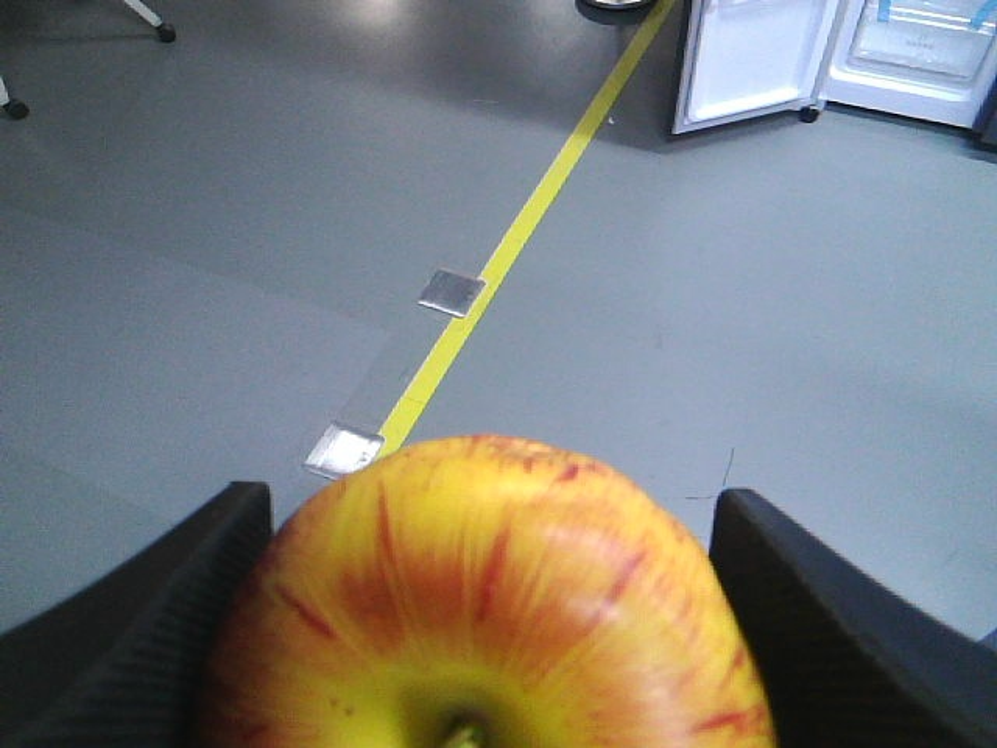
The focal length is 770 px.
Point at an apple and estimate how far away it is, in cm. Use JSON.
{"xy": [483, 591], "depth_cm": 8.9}
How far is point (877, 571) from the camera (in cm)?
123.4
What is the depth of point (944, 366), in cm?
145.9
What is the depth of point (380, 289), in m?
1.691
